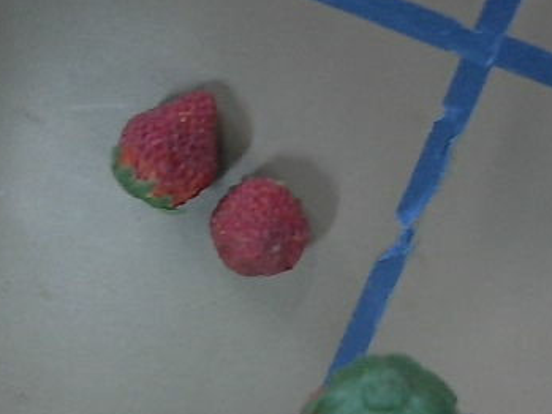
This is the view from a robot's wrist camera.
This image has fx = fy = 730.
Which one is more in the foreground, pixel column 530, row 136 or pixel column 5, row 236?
Pixel column 530, row 136

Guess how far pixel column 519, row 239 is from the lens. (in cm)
Approx. 23.7 cm

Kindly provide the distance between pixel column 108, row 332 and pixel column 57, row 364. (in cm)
Approx. 2.4 cm

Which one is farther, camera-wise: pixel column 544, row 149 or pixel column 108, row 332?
Pixel column 108, row 332

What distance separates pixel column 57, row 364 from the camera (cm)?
Approx. 27.4 cm

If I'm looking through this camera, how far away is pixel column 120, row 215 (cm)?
Approx. 25.3 cm

